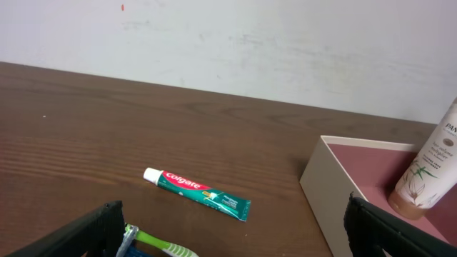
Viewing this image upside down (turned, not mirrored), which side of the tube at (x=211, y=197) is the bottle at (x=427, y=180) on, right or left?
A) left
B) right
A
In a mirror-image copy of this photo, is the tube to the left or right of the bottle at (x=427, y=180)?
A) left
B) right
B
